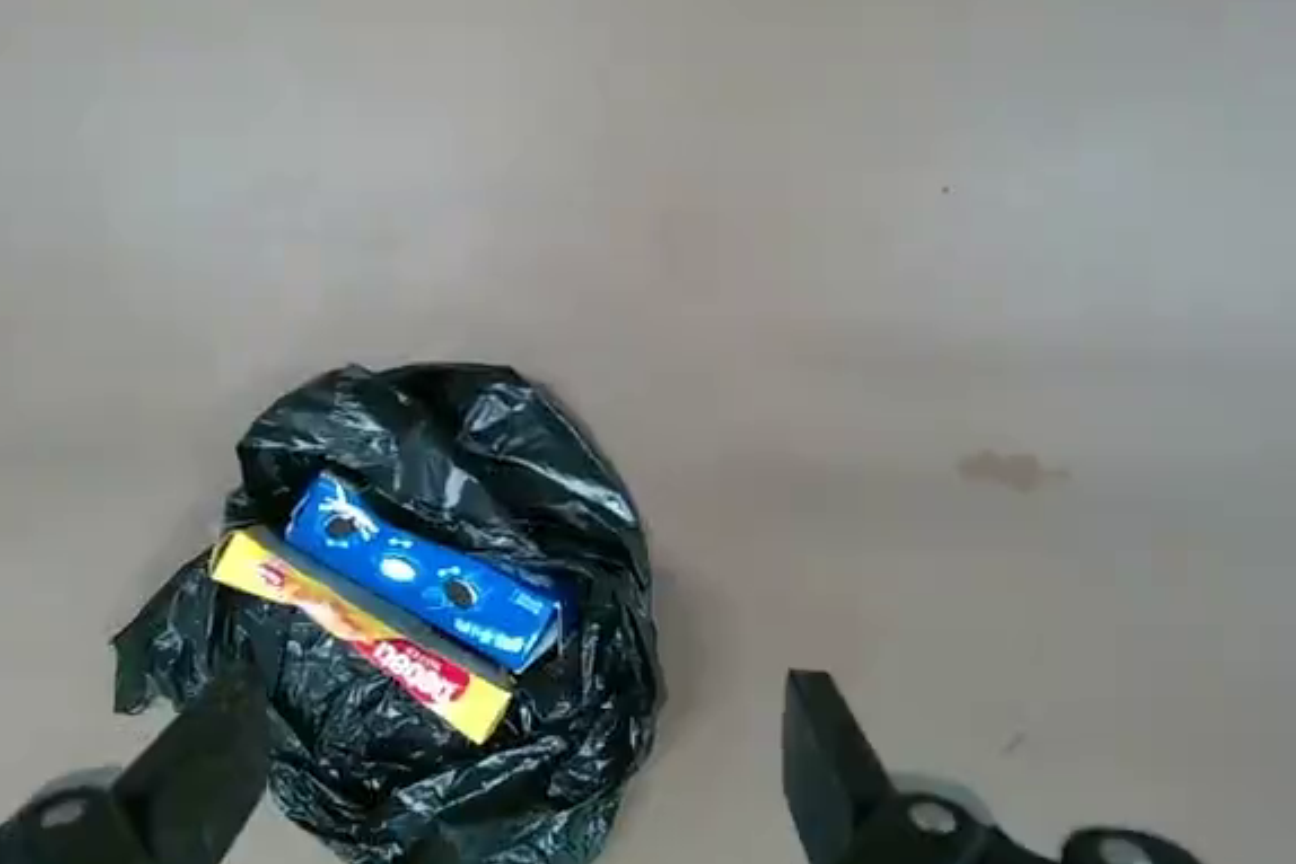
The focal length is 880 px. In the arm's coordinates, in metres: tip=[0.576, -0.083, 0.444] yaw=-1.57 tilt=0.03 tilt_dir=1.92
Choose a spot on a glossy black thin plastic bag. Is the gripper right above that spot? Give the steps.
Glossy black thin plastic bag: pixel (466, 456)
Spot straight below the gripper: (594, 386)
Gap right in the picture ~ -0.075 m
Gap up in the picture ~ -0.034 m
Picture right, in the arm's axes = (cos(yaw), sin(yaw)) = (cos(-1.57), sin(-1.57)) = (0.001, -1.000)
Picture up, in the arm's axes = (-sin(yaw), cos(yaw)) = (1.000, 0.001)
Move = gap right * picture right + gap up * picture up = -0.075 * (0.001, -1.000) + (-0.034) * (1.000, 0.001) = (-0.034, 0.075) m
Goal = tip + move = (0.576, -0.083) + (-0.034, 0.075) = (0.542, -0.008) m
Length of the move = sqrt((-0.034)**2 + 0.075**2) = 0.082 m
Lined up (within 0.02 m)? 0.082 >= 0.02, so no
